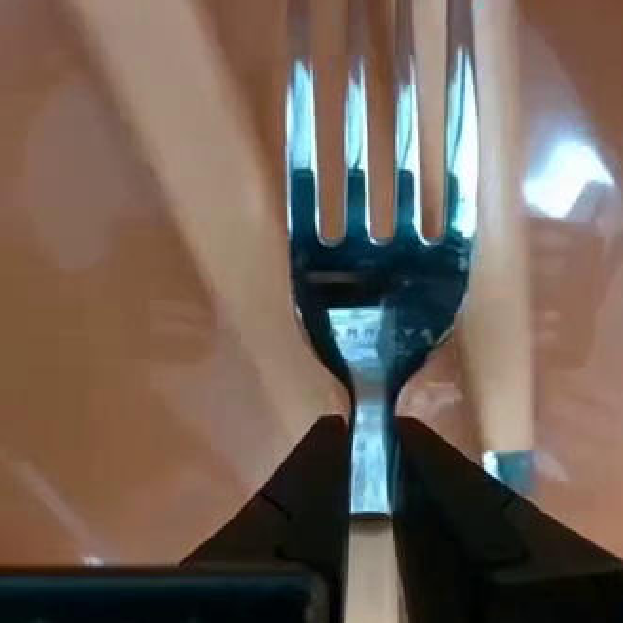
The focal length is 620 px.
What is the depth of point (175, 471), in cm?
13.3
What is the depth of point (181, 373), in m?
0.12
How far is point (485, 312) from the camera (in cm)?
11.7
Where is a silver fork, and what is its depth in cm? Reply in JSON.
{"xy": [380, 289], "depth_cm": 9.6}
